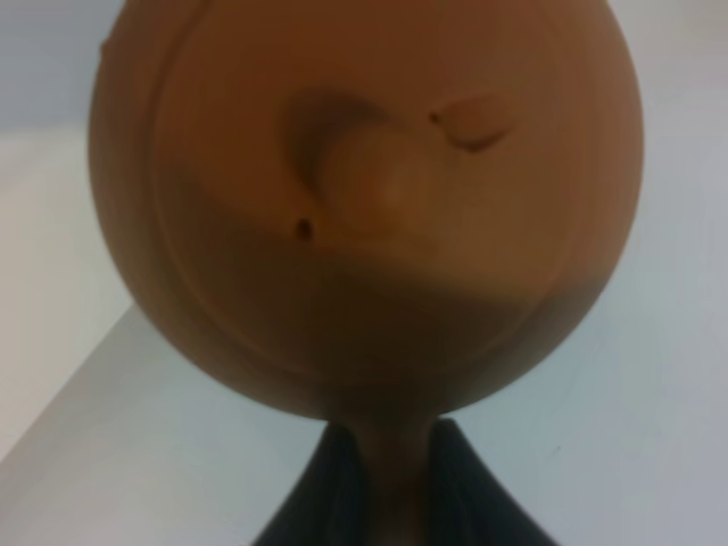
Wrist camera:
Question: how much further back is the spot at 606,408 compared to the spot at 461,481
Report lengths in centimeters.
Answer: ~23.3 cm

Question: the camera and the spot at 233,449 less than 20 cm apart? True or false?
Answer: False

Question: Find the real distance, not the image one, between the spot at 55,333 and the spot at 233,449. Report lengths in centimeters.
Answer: ~10.9 cm

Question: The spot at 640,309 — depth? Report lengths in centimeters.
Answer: ~31.0 cm

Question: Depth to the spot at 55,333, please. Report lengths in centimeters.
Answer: ~34.5 cm

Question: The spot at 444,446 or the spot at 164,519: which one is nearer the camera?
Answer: The spot at 444,446

